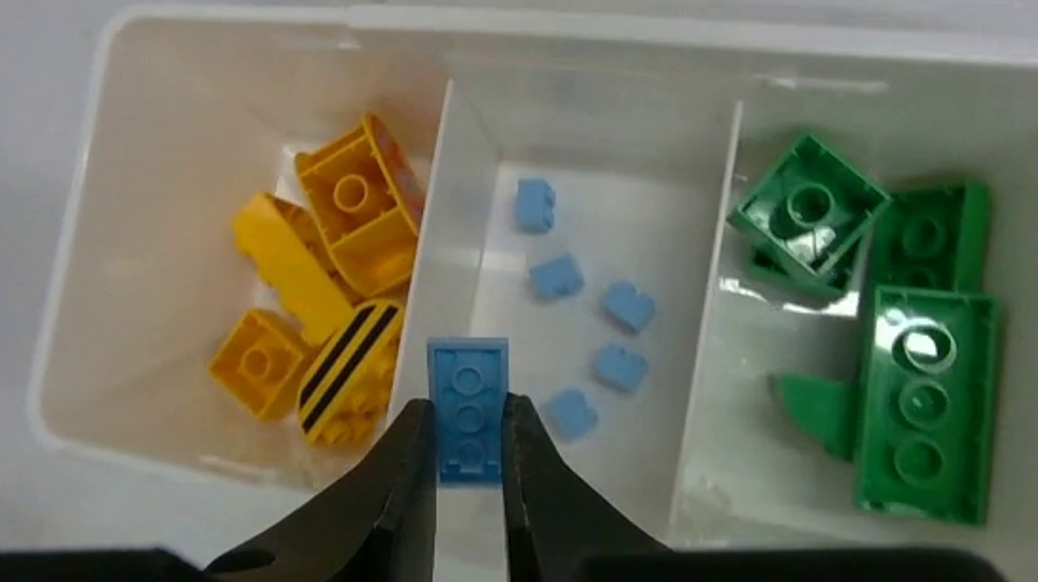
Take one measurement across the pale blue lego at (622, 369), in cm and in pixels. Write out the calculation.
Physical span ≈ 1.7 cm
Edges: (596, 356), (642, 379)
Apparent span = √((642 - 596)² + (379 - 356)²) = 51 px
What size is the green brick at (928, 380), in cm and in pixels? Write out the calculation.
Physical span ≈ 6.2 cm
Edges: (918, 512), (935, 291)
Apparent span = √((935 - 918)² + (512 - 291)²) = 222 px
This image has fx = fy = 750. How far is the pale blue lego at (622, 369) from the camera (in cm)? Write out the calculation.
Depth = focal length × physical span / apparent span = 750 × 1.7 / 51 = 25.0 cm
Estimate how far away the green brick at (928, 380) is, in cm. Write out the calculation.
Depth = focal length × physical span / apparent span = 750 × 6.2 / 222 = 20.9 cm
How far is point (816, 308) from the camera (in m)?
0.255
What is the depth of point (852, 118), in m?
0.205
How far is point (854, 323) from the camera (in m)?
0.252
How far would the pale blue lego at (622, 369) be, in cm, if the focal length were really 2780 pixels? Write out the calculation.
Depth = focal length × physical span / apparent span = 2780 × 1.7 / 51 = 92.7 cm
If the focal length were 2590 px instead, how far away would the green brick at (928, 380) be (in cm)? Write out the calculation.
Depth = focal length × physical span / apparent span = 2590 × 6.2 / 222 = 72.3 cm
